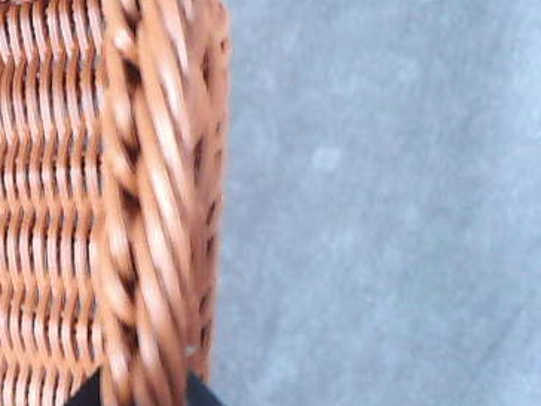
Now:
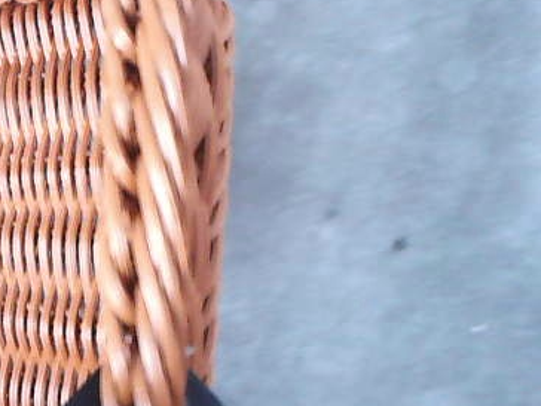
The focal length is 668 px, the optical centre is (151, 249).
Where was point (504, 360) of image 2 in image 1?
[227, 342]
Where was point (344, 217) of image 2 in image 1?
hidden
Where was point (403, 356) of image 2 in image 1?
hidden
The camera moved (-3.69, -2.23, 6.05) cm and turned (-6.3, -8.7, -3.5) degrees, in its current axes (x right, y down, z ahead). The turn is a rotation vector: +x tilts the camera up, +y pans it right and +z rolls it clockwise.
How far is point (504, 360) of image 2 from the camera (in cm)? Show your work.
Match in image 1: (227, 342)
Lens distortion: small
Without the rotation = (227, 342) rotated by (6.3, 8.7, 3.5) degrees = (327, 277)
Parallax in x = 327 - 504 = -177 px
Pixels from centre = 327 - 151 = 176 px
Depth = (focal length · move right - pixels from centre · move ahead) / parallax = (668 · (-3.69) - 176 · 6.05) / (-177) = (-2464.92 - 1064.8) / (-177) = -3529.72 / (-177) = 19.9 cm
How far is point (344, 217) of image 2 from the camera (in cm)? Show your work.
Match in image 1: hidden, so can't triangulate
Depth ≈ 22.7 cm
